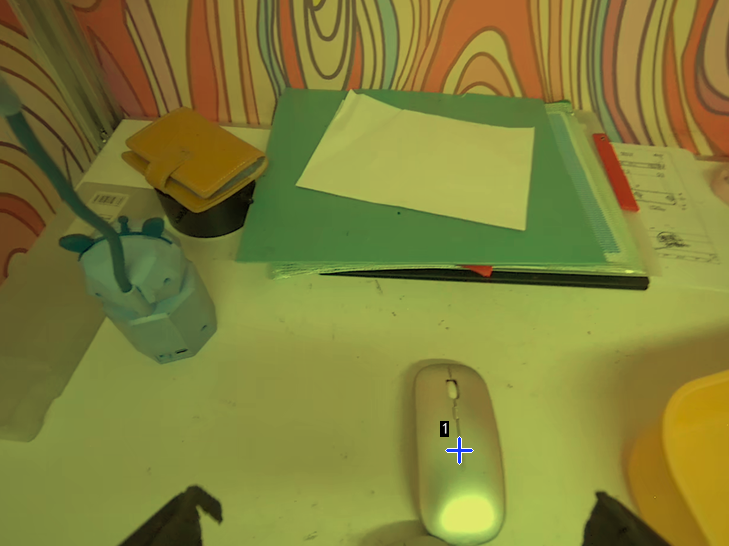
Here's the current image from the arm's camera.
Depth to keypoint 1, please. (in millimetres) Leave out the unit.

257

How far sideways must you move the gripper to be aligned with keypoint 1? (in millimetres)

43 right

